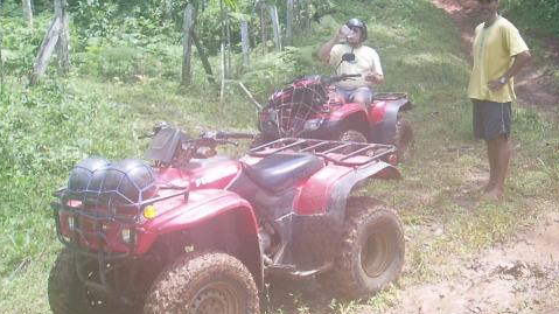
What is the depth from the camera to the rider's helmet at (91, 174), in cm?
308.4
